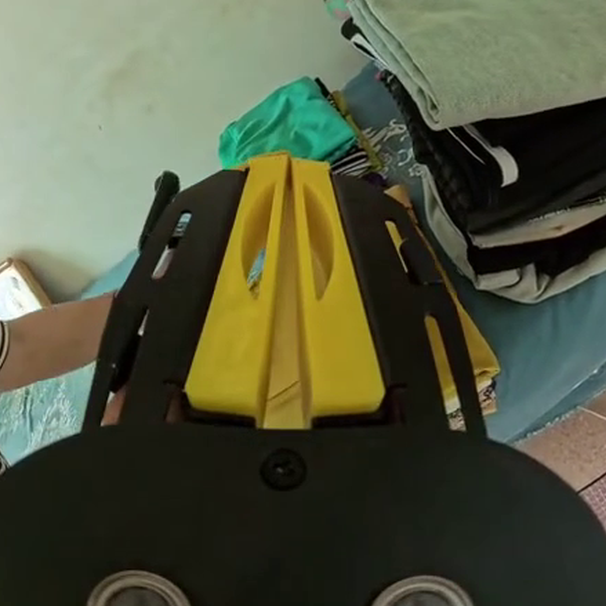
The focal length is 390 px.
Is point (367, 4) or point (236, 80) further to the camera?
point (236, 80)

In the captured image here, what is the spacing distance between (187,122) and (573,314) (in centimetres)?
122.2

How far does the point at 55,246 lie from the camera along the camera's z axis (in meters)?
1.44

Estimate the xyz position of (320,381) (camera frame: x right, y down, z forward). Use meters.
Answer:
(0.003, 0.014, 0.070)

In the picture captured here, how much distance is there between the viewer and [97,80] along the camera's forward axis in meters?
1.02

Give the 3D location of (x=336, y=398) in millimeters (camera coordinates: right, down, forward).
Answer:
(6, 17, 69)

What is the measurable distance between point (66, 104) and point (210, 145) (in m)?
0.54

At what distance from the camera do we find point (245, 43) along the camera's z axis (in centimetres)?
102.4

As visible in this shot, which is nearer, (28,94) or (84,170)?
(28,94)

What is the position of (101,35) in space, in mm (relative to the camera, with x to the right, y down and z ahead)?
(-660, -804, 920)

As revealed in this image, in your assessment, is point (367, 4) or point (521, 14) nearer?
point (521, 14)

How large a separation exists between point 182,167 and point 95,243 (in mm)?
521

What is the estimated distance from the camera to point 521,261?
0.46 meters

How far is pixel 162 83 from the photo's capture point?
1070mm

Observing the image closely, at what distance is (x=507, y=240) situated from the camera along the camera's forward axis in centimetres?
44.1

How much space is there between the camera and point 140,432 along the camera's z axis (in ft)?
0.19

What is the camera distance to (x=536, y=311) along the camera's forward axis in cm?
51.4

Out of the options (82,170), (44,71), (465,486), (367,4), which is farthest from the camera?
(82,170)

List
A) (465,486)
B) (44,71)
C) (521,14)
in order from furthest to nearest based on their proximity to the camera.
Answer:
(44,71), (521,14), (465,486)

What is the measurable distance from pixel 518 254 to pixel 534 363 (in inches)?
6.97

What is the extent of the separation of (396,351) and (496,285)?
0.48m

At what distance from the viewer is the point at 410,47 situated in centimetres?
31.7

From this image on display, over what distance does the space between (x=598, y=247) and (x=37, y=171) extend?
1.65 meters
